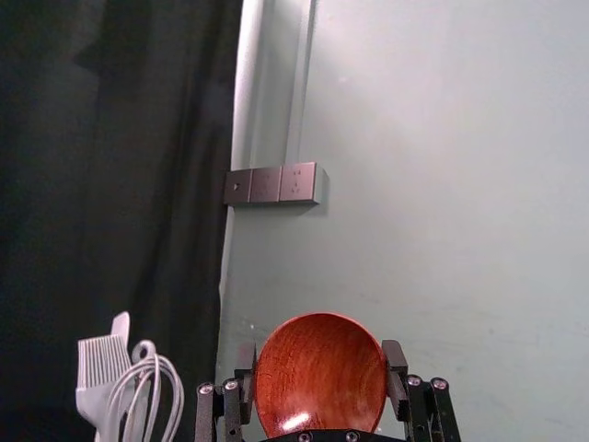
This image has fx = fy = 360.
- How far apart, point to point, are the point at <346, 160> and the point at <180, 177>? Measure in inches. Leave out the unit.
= 15.7
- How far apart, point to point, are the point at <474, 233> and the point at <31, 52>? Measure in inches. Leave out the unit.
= 35.0
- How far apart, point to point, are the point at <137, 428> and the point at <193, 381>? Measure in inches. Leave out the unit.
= 25.2
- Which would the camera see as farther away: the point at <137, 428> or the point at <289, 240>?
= point at <289, 240>
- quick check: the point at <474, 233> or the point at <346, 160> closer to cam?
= point at <474, 233>
